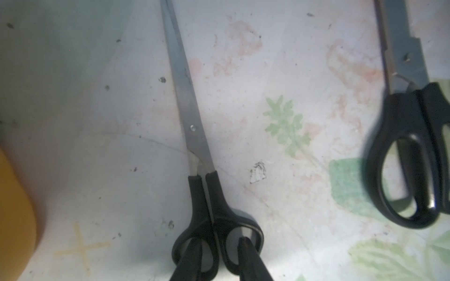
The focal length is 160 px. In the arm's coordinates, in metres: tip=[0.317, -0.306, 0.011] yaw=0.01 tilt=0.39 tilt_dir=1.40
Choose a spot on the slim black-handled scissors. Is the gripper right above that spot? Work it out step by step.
Slim black-handled scissors: pixel (213, 223)
Spot straight below the gripper: (221, 236)
Error right in the image ≈ -0.005 m
Error up in the image ≈ 0.011 m
Image right, in the arm's axes = (cos(yaw), sin(yaw)) = (cos(0.01), sin(0.01)) = (1.000, 0.010)
Image up, in the arm's axes = (-sin(yaw), cos(yaw)) = (-0.010, 1.000)
Move = error right × image right + error up × image up = -0.005 × (1.000, 0.010) + 0.011 × (-0.010, 1.000) = (-0.005, 0.011) m
Target = tip + move = (0.317, -0.306) + (-0.005, 0.011) = (0.312, -0.295) m
Distance to move = √((-0.005)² + 0.011²) = 0.012 m
Lined up (within 0.02 m)? 0.012 < 0.02, so yes
